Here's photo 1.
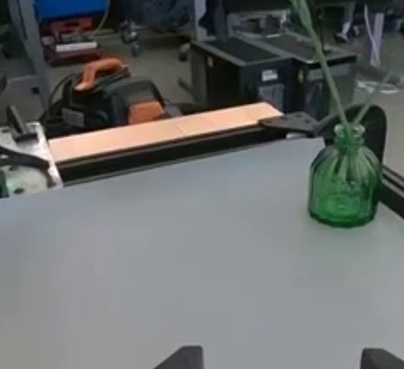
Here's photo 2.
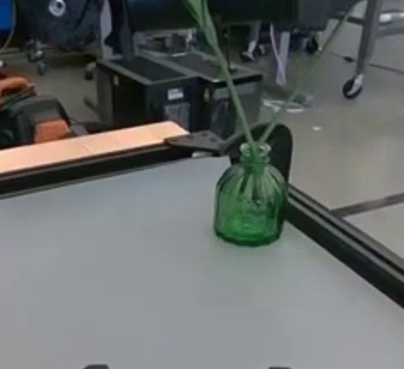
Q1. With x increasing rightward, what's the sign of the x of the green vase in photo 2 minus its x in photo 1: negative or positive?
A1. negative

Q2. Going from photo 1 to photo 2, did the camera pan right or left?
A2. right

